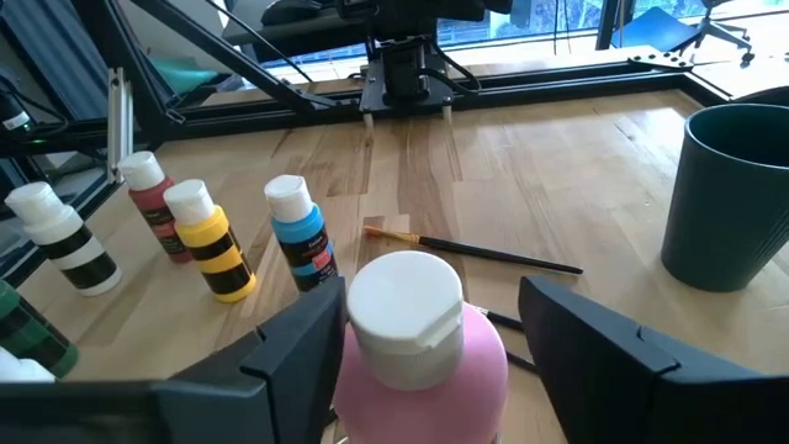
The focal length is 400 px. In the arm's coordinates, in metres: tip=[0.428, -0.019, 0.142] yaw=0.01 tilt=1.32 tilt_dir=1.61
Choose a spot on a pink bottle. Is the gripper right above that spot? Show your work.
Pink bottle: pixel (421, 394)
Where the gripper would land: (441, 289)
Offset right in the picture ≈ -0.007 m
Offset up in the picture ≈ -0.025 m
Picture right, in the arm's axes = (cos(yaw), sin(yaw)) = (cos(0.01), sin(0.01)) = (1.000, 0.010)
Picture up, in the arm's axes = (-sin(yaw), cos(yaw)) = (-0.010, 1.000)
Move = offset right × picture right + offset up × picture up = -0.007 × (1.000, 0.010) + (-0.025) × (-0.010, 1.000) = (-0.007, -0.025) m
Goal = tip + move = (0.428, -0.019) + (-0.007, -0.025) = (0.421, -0.044) m
Distance to move = √((-0.007)² + (-0.025)²) = 0.026 m
Lined up (within 0.02 m)? 0.026 ≥ 0.02, so no
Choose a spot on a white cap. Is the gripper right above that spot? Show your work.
White cap: pixel (407, 289)
Where the gripper would land: (441, 289)
Offset right in the picture ≈ -0.008 m
Offset up in the picture ≈ -0.013 m
Picture right, in the arm's axes = (cos(yaw), sin(yaw)) = (cos(0.01), sin(0.01)) = (1.000, 0.010)
Picture up, in the arm's axes = (-sin(yaw), cos(yaw)) = (-0.010, 1.000)
Move = offset right × picture right + offset up × picture up = -0.008 × (1.000, 0.010) + (-0.013) × (-0.010, 1.000) = (-0.008, -0.013) m
Goal = tip + move = (0.428, -0.019) + (-0.008, -0.013) = (0.420, -0.032) m
Distance to move = √((-0.008)² + (-0.013)²) = 0.015 m
Lined up (within 0.02 m)? 0.015 < 0.02, so yes
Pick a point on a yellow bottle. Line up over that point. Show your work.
Yellow bottle: pixel (204, 228)
Where the gripper would land: (441, 289)
Offset right in the picture ≈ -0.158 m
Offset up in the picture ≈ 0.143 m
Picture right, in the arm's axes = (cos(yaw), sin(yaw)) = (cos(0.01), sin(0.01)) = (1.000, 0.010)
Picture up, in the arm's axes = (-sin(yaw), cos(yaw)) = (-0.010, 1.000)
Move = offset right × picture right + offset up × picture up = -0.158 × (1.000, 0.010) + 0.143 × (-0.010, 1.000) = (-0.159, 0.141) m
Goal = tip + move = (0.428, -0.019) + (-0.159, 0.141) = (0.269, 0.122) m
Distance to move = √((-0.159)² + 0.141²) = 0.213 m
Already lined up (within 0.02 m)? 0.213 ≥ 0.02, so no
